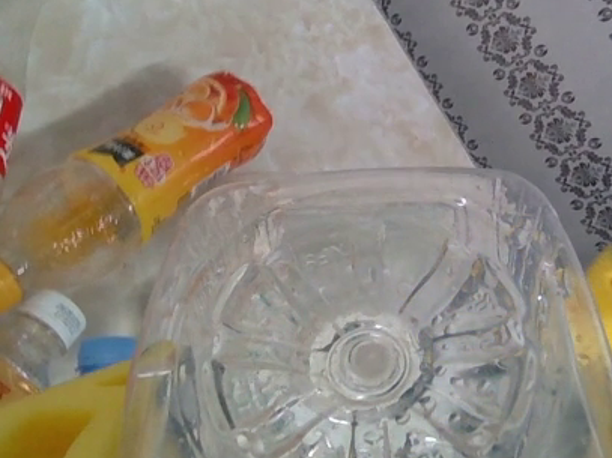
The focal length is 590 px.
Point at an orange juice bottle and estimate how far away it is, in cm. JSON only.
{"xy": [72, 221], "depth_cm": 30.0}
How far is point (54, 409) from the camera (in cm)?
7.2
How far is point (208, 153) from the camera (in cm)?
35.7
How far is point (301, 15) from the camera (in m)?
0.548
